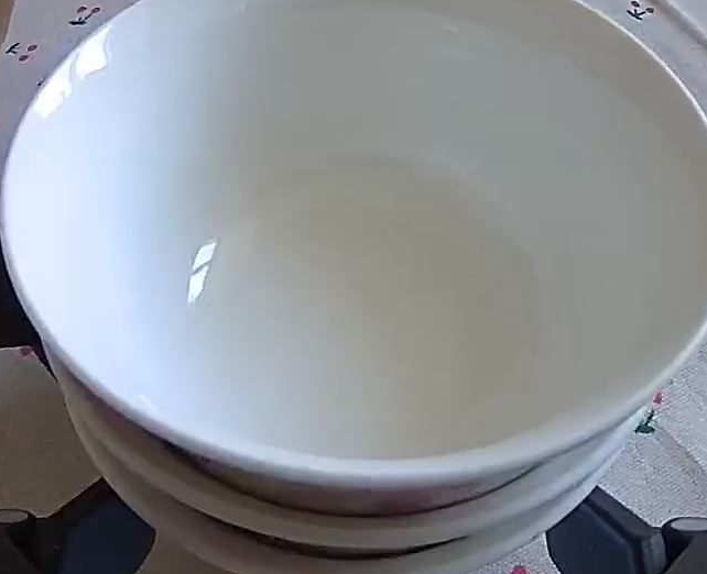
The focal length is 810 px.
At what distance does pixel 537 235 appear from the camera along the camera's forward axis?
13.7 centimetres

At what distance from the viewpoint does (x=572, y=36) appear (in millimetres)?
131

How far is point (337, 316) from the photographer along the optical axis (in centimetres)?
13.7

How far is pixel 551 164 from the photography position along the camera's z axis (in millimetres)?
136

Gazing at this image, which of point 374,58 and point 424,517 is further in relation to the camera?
point 374,58

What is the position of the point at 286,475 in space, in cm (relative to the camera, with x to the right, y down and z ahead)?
(-0.7, 1.9, 8.2)

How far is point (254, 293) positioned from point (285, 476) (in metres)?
0.060

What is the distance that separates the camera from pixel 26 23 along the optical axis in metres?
0.289

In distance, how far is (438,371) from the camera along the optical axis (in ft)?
0.433

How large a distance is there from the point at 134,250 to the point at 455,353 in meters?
0.054

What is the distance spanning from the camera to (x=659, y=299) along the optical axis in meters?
0.109

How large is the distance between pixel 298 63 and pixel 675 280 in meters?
0.076

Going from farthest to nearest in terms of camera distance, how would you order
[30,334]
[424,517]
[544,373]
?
1. [30,334]
2. [544,373]
3. [424,517]

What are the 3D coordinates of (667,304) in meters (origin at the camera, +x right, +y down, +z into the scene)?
(0.043, 0.002, 0.107)

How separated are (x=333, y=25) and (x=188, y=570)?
120 mm

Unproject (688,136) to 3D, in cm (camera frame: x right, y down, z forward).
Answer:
(5.0, -2.2, 11.4)

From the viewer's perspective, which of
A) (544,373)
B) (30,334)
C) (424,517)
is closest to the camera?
(424,517)

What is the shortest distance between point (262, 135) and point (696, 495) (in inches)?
5.18

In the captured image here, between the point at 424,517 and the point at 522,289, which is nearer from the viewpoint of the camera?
the point at 424,517

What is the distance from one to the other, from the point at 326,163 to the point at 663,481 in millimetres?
112

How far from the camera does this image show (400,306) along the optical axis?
0.138 metres

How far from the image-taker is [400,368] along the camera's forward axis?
0.133m

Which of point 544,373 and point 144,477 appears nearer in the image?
point 144,477
